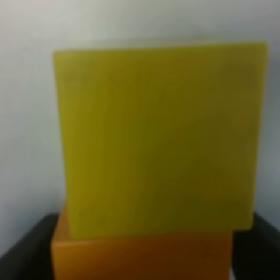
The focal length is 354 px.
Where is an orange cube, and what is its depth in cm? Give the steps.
Position in the image: (142, 256)
Edges: (51, 242), (232, 242)
Size in the image = 232 - 51 = 181 px
Physical size ≈ 4.6 cm
Depth = focal length × physical size / size in the image = 354 × 4.6 / 181 = 9.0 cm
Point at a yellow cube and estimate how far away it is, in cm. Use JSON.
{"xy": [160, 140], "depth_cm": 8.0}
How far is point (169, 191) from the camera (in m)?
0.09
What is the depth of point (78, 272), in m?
0.09
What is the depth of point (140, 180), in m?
0.08
